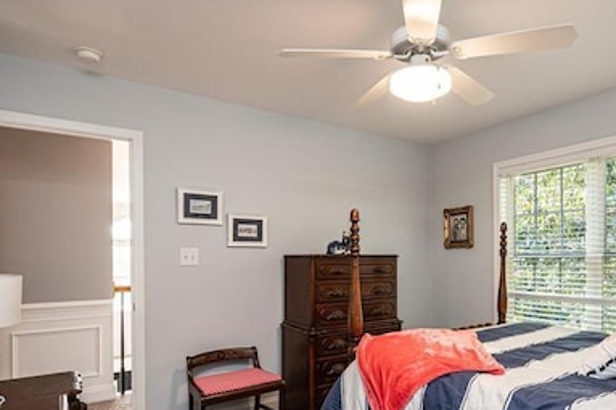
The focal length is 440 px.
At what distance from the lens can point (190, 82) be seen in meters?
3.26

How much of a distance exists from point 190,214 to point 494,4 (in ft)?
7.77

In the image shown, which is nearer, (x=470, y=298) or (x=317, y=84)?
(x=317, y=84)

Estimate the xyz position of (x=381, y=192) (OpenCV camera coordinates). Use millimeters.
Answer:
(735, -110, 4253)

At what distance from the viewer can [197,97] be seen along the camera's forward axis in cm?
349

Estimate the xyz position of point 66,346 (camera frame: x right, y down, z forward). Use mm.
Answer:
(-1993, 1213, 3897)

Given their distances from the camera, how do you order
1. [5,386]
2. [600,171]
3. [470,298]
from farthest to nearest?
1. [470,298]
2. [600,171]
3. [5,386]

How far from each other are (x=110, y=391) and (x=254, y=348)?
157 centimetres

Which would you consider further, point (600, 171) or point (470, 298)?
point (470, 298)

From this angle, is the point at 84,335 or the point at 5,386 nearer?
the point at 5,386

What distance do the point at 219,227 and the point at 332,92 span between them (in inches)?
51.3

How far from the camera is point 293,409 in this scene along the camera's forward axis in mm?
3344

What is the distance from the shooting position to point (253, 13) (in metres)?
2.32

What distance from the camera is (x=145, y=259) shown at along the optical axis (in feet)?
10.5

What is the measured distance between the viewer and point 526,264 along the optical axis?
3.55m

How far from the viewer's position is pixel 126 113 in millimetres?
3264

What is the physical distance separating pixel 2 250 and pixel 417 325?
3.61 meters

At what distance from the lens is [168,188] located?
3327 mm

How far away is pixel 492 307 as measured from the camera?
3.68 meters

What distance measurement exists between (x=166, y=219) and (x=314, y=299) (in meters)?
1.19

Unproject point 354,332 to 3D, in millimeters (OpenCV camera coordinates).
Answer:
(288, 772, 2573)

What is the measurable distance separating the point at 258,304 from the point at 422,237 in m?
1.88

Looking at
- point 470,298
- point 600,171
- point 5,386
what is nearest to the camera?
point 5,386
